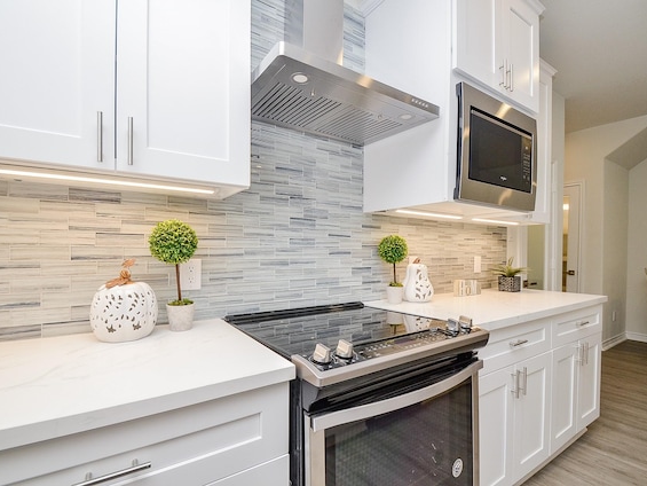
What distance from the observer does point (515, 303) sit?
73.5 inches

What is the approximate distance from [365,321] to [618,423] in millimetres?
2363

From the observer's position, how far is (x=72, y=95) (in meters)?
0.86

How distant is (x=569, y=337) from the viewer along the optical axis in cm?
187

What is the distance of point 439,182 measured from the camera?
57.1 inches

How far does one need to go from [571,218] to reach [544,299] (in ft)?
10.2

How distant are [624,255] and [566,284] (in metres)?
1.02

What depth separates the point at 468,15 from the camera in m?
1.48

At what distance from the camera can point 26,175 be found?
0.96m

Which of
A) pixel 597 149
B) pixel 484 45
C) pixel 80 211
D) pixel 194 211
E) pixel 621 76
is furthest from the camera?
pixel 597 149

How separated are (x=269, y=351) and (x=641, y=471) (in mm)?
2351

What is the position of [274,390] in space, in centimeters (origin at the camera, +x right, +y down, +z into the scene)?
(-13, 37, 85)

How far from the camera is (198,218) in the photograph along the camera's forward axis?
1336 millimetres

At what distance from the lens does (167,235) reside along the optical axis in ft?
3.68

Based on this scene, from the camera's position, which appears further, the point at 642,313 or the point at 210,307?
the point at 642,313

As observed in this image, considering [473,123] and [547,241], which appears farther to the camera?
[547,241]

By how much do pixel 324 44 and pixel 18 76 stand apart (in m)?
1.11

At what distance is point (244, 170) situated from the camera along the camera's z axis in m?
1.11

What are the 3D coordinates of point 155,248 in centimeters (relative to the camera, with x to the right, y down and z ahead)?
(-57, 2, 112)

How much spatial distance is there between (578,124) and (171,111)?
4813 millimetres

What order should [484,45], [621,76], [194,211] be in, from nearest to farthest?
[194,211]
[484,45]
[621,76]

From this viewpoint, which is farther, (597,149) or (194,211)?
(597,149)

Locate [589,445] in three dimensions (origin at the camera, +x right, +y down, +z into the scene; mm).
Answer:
(1683, 1281, 2099)
